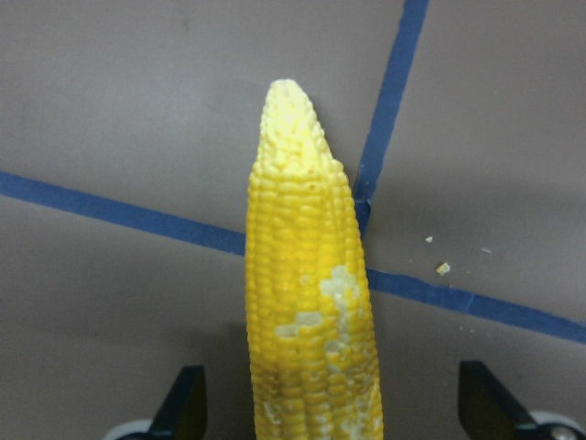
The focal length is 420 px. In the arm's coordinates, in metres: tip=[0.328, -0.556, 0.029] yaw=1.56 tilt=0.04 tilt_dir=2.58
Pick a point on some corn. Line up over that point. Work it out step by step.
Corn: pixel (314, 359)
Going straight down, the gripper lands at: (328, 374)
Gap right in the picture: about -0.006 m
Gap up in the picture: about 0.012 m
Picture right, in the arm's axes = (cos(yaw), sin(yaw)) = (cos(1.56), sin(1.56)) = (0.011, 1.000)
Picture up, in the arm's axes = (-sin(yaw), cos(yaw)) = (-1.000, 0.011)
Move = gap right * picture right + gap up * picture up = -0.006 * (0.011, 1.000) + 0.012 * (-1.000, 0.011) = (-0.012, -0.006) m
New position = tip + move = (0.328, -0.556) + (-0.012, -0.006) = (0.316, -0.562) m
Length of the move = sqrt((-0.012)^2 + (-0.006)^2) = 0.013 m
Already lined up (within 0.02 m)? 0.013 < 0.02, so yes
